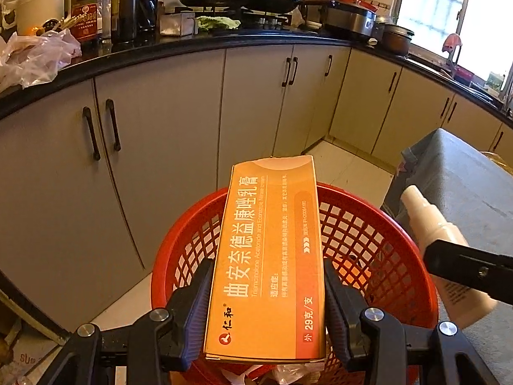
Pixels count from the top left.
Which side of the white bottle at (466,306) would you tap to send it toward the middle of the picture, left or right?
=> right
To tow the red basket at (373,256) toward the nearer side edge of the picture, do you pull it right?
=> yes
